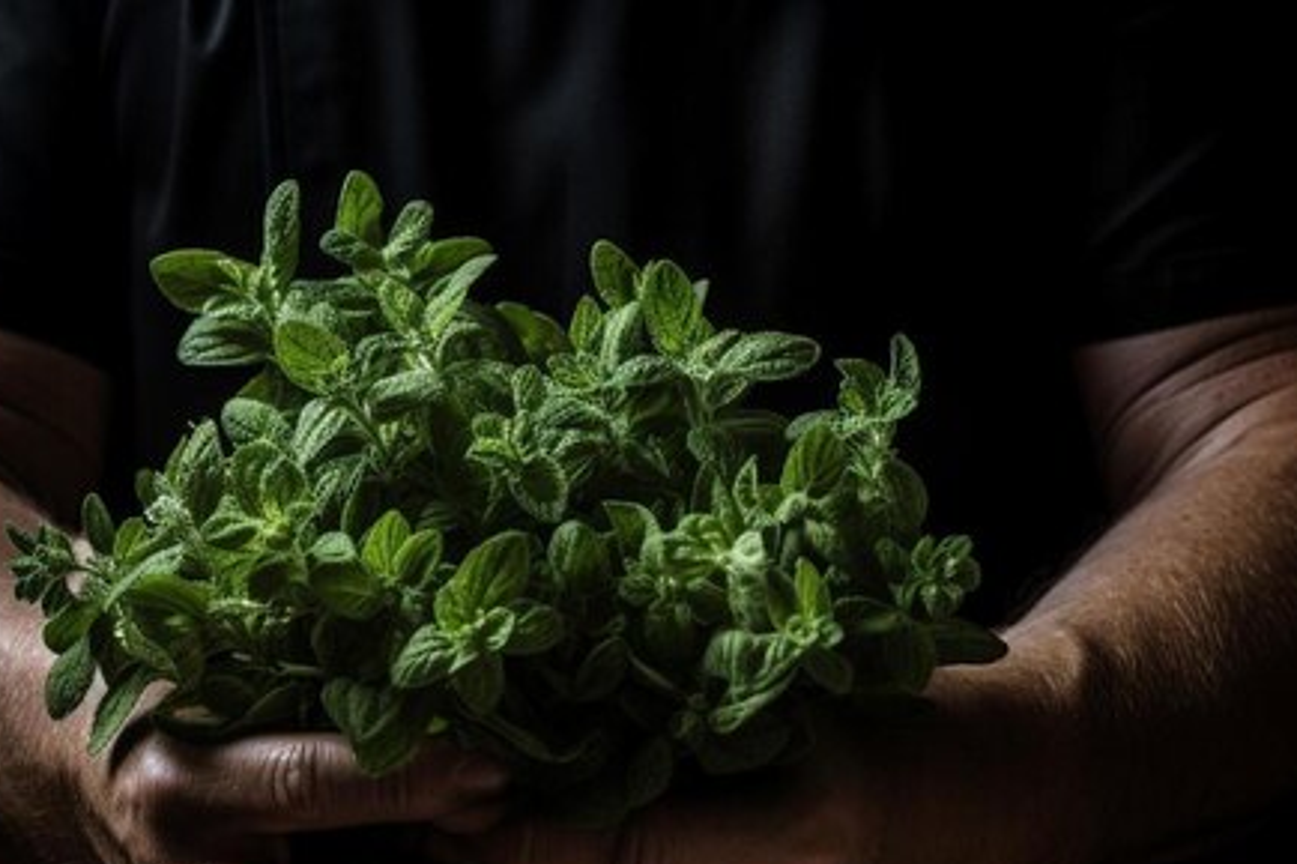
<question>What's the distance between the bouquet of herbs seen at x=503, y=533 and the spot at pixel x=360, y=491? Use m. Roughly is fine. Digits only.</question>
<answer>0.05</answer>
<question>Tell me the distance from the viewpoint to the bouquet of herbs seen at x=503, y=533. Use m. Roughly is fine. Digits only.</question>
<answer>1.06</answer>
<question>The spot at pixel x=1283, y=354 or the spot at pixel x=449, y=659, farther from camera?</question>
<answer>spot at pixel x=1283, y=354</answer>
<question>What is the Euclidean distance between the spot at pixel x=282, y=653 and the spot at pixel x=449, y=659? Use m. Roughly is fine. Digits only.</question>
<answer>0.08</answer>
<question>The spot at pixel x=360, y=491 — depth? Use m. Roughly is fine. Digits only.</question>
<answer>1.09</answer>
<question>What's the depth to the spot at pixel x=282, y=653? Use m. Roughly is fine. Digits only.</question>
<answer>1.10</answer>
